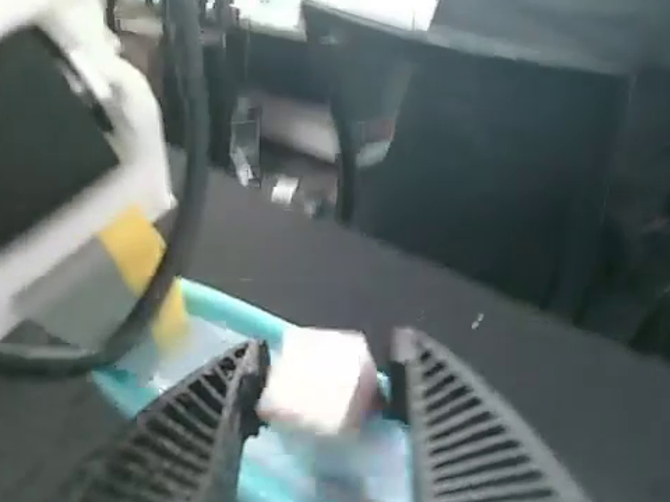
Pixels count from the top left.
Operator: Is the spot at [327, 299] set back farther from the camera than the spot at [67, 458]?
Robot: yes
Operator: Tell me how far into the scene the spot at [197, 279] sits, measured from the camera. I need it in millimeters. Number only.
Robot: 453
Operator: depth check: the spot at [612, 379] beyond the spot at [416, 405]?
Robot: yes
